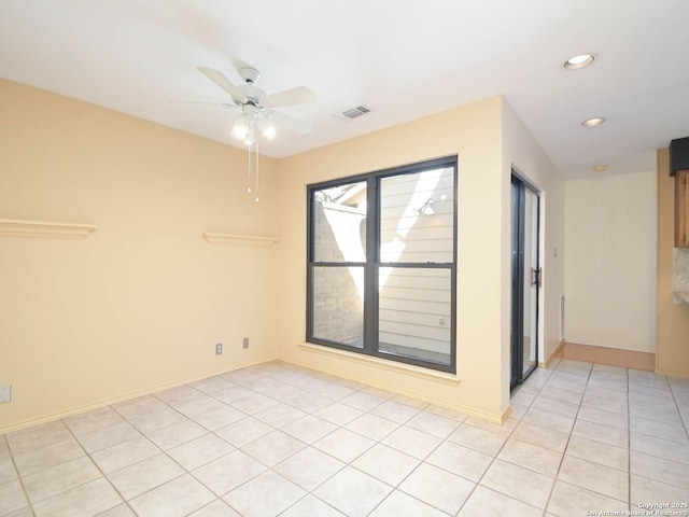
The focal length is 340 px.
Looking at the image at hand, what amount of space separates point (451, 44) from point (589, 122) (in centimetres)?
199

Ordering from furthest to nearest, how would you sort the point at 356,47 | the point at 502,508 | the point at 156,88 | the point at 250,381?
the point at 250,381
the point at 156,88
the point at 356,47
the point at 502,508

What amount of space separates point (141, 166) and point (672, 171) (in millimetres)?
5580

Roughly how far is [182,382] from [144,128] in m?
2.57

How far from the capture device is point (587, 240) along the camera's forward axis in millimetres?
5184

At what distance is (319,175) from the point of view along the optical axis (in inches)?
159

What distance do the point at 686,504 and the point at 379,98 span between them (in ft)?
10.5

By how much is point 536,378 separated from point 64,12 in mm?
4961

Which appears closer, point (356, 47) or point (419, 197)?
point (356, 47)

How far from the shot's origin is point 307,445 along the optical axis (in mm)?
2359

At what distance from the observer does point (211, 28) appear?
1.96m

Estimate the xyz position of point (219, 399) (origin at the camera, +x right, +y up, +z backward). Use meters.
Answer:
(-1.17, -1.31, -3.15)

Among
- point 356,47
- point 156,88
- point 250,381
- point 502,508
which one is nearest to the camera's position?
point 502,508

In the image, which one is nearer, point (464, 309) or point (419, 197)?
point (464, 309)

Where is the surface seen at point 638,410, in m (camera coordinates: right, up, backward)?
(2.56, -1.33, -2.93)

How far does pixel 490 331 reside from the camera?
2.73 m

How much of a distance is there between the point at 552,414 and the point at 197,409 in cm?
306

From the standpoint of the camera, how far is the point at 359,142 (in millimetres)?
3643

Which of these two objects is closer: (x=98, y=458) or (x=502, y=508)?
(x=502, y=508)

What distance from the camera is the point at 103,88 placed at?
8.71 feet

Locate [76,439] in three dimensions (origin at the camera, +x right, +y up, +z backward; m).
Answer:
(-1.91, -1.30, -2.41)

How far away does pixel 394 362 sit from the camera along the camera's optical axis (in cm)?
337

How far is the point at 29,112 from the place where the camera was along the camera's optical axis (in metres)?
2.61
